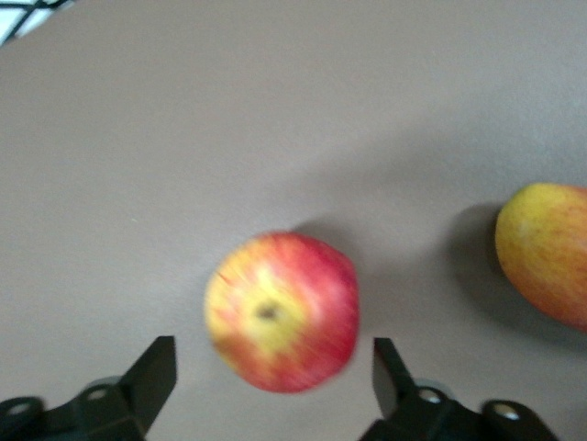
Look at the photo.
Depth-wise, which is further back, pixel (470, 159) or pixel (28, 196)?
Pixel (28, 196).
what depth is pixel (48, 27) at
Looks like 233 mm.
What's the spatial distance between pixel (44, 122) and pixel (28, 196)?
Just about 50 mm.
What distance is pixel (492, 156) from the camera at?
It's 189 mm away.
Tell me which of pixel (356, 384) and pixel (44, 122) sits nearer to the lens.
That's pixel (356, 384).
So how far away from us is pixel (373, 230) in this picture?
Close to 199 mm.
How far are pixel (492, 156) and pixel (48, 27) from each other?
Around 288 mm, point to point.
